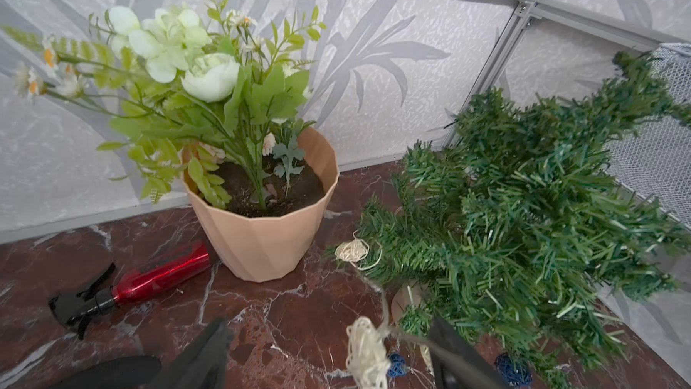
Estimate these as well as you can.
the peach pot located at column 261, row 246 separation from fingertips: 9.0 inches
